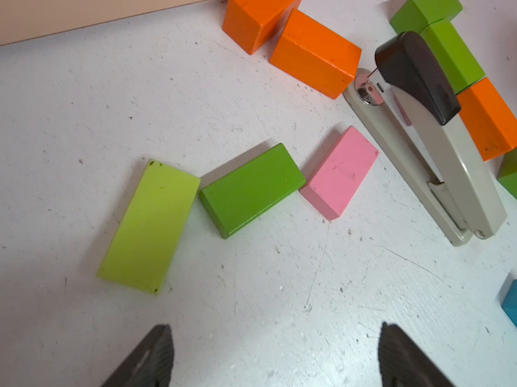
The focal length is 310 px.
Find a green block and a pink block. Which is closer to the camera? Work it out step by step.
Green block: pixel (236, 198), depth ≈ 17.5 cm
Pink block: pixel (328, 190), depth ≈ 19.7 cm
Compare the depths: 17.5 < 19.7
Closer: green block
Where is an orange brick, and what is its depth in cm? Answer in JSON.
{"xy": [261, 5], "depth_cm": 21.0}
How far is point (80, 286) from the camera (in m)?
0.150
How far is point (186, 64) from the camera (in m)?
0.209
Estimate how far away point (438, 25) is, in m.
0.273
